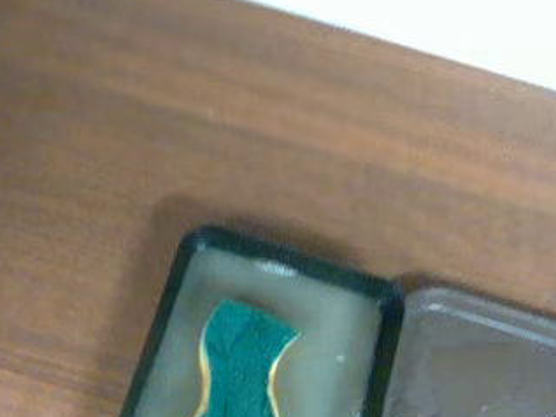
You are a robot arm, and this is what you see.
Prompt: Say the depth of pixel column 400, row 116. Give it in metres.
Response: ~0.579 m

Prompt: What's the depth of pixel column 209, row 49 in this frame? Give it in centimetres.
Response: ~58.0 cm

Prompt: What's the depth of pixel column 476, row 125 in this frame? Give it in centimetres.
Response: ~58.7 cm

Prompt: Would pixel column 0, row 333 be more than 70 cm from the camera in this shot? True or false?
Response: false

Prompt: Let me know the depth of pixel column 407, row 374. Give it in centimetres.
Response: ~47.4 cm

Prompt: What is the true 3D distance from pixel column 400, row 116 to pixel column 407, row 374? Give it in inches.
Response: ~10.0 in

